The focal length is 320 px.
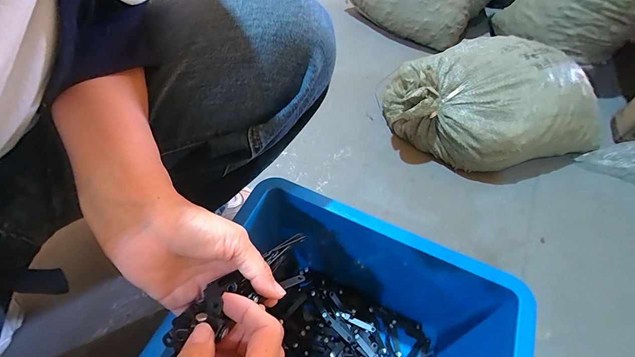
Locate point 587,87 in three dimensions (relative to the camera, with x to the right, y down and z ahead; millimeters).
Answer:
(551, -186, 662)

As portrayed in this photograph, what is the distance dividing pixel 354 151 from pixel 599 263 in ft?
1.500

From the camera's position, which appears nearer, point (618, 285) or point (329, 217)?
point (329, 217)

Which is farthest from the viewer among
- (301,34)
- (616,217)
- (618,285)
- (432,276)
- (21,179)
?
(616,217)

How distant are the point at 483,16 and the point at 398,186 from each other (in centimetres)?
78.4

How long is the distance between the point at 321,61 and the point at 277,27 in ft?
0.152

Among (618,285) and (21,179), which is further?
(618,285)

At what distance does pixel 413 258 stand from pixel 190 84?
11.10 inches

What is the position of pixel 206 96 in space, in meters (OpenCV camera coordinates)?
(-0.089, -0.066, 0.260)

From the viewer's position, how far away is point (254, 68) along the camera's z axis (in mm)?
254

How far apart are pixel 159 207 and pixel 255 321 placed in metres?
0.089

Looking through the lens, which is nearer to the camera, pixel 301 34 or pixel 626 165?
pixel 301 34

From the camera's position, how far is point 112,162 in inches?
7.98

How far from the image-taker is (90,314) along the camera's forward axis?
1.530 ft

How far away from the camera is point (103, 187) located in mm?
195

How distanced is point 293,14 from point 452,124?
1.483 ft

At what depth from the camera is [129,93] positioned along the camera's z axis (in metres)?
0.239

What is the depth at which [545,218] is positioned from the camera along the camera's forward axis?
0.603 meters

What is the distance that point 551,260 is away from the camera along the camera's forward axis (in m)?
0.556

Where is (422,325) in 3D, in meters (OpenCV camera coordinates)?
(0.152, 0.212, 0.469)

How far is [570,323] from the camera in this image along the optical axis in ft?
1.607

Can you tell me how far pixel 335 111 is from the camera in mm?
737

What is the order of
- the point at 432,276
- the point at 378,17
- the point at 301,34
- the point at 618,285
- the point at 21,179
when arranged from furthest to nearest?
the point at 378,17 → the point at 618,285 → the point at 432,276 → the point at 21,179 → the point at 301,34
